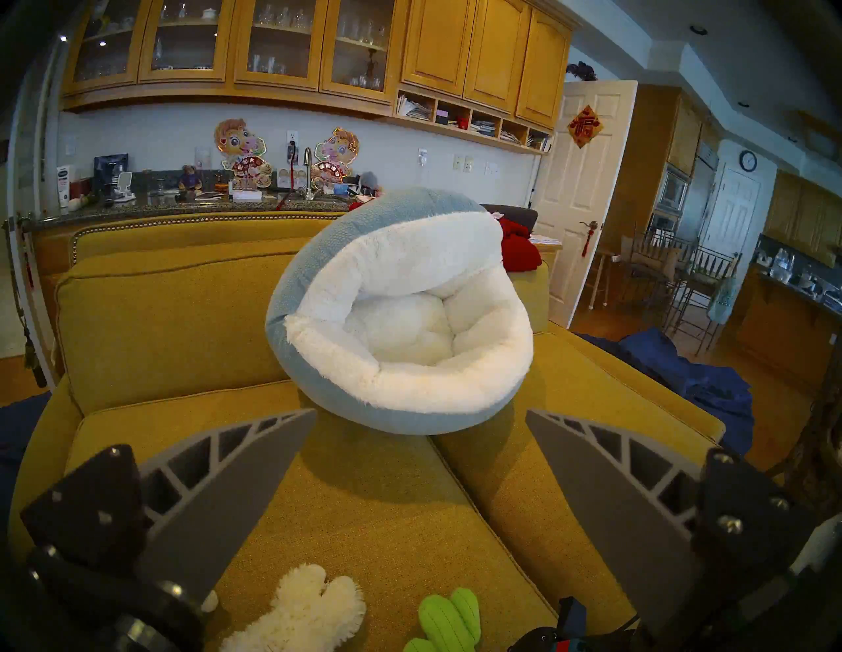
Could you tell me whether the white plush @ (x=413, y=320) would fit into a gap 6 inches wide?
nope
Depth of the white plush @ (x=413, y=320) from the viewer?
The camera is 25.0 inches from the white plush @ (x=413, y=320).
Find the distance between the white plush @ (x=413, y=320) and the green toy @ (x=448, y=621).
roughly 18.8 inches
Please tell me the depth of the green toy @ (x=448, y=621) as seen from the camera.
Maybe 10.1 inches.
